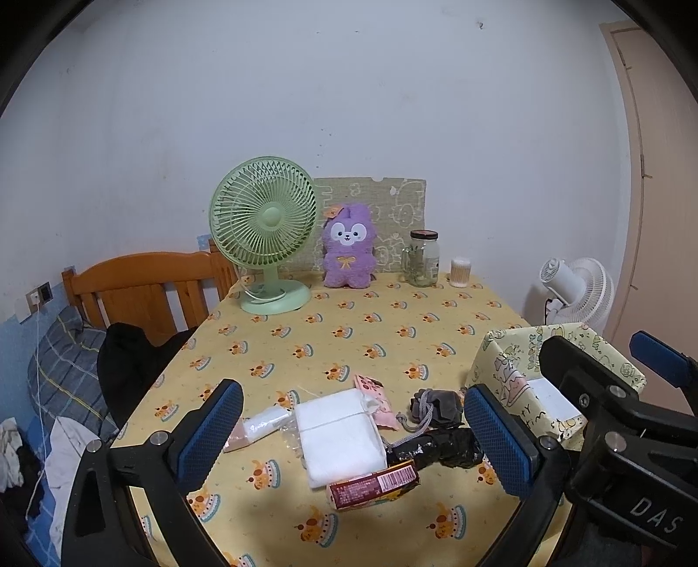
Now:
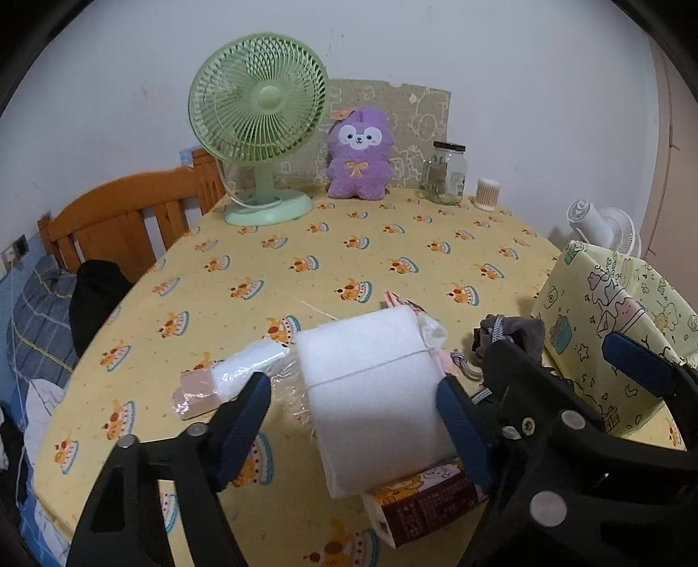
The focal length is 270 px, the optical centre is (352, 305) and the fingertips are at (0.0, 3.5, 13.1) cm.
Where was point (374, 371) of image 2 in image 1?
[334, 423]
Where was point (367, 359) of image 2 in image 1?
[331, 417]
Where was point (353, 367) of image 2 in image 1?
[323, 421]
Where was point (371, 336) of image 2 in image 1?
[333, 406]
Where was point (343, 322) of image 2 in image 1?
[319, 399]
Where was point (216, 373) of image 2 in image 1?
[246, 425]
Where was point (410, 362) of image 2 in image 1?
[353, 419]
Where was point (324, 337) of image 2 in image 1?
[309, 406]
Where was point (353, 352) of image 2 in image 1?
[323, 413]
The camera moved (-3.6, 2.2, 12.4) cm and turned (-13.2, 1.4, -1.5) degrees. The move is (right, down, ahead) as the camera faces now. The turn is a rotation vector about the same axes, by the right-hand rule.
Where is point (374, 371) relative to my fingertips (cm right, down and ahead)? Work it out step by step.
Same point in image 1: (334, 423)
Lens distortion: too large to triangulate
Depth ≈ 12.5 cm
Right of the camera = (x - centre x) · depth / focal length = (374 - 352) · 12.5 / 270 = 1.0 cm
Down from the camera = (y - centre y) · depth / focal length = (371 - 305) · 12.5 / 270 = 3.1 cm
Offset = (right, down, depth) - fingertips = (1.0, 3.1, 12.5) - (0.0, 3.5, 13.1) = (1.0, -0.4, -0.6) cm
Would the fingertips close on that exact spot? yes
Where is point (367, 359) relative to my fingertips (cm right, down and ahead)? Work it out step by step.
Same point in image 1: (331, 417)
Lens distortion: too large to triangulate
Depth ≈ 12.9 cm
Right of the camera = (x - centre x) · depth / focal length = (367 - 352) · 12.9 / 270 = 0.7 cm
Down from the camera = (y - centre y) · depth / focal length = (359 - 305) · 12.9 / 270 = 2.6 cm
Offset = (right, down, depth) - fingertips = (0.7, 2.6, 12.9) - (0.0, 3.5, 13.1) = (0.7, -0.9, -0.2) cm
Would the fingertips close on that exact spot? yes
